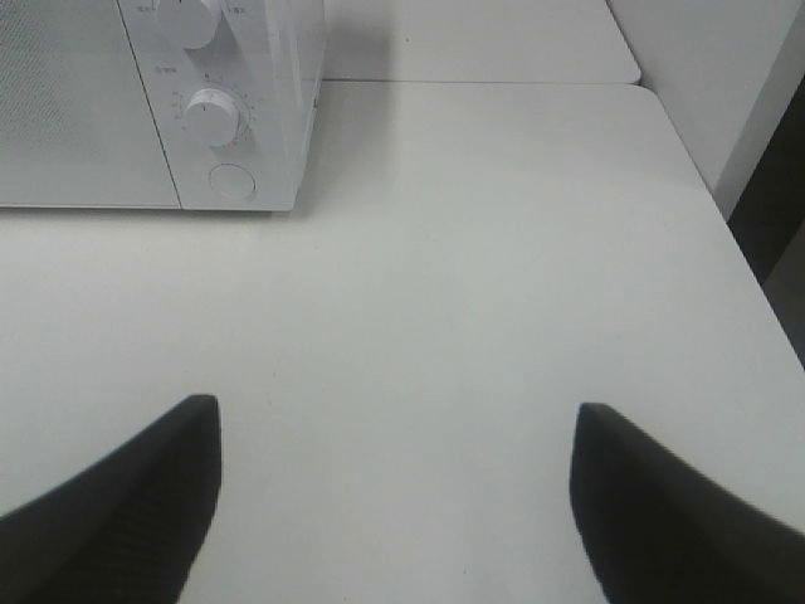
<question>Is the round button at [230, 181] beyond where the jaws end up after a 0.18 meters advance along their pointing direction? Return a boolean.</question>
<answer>true</answer>
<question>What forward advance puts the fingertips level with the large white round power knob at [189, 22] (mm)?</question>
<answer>I'd say 324 millimeters.</answer>
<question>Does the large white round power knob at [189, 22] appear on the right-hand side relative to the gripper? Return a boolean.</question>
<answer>false</answer>
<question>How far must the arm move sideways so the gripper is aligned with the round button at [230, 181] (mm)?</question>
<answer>128 millimeters to the left, more or less.</answer>
